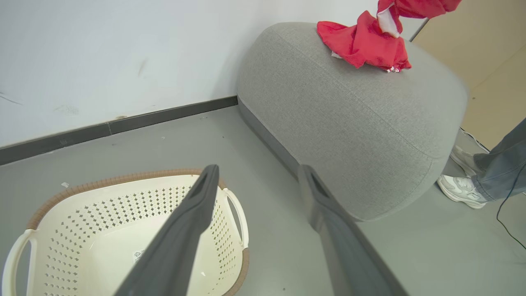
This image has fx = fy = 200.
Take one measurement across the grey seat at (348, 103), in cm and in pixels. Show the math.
Actual size ≈ 51.0 cm
Opposite edges: (259, 37), (440, 172)
Size in pixels = √((440 - 259)² + (172 - 37)²) = 226 px
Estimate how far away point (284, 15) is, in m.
0.596
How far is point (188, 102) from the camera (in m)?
0.628
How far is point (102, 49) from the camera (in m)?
0.380
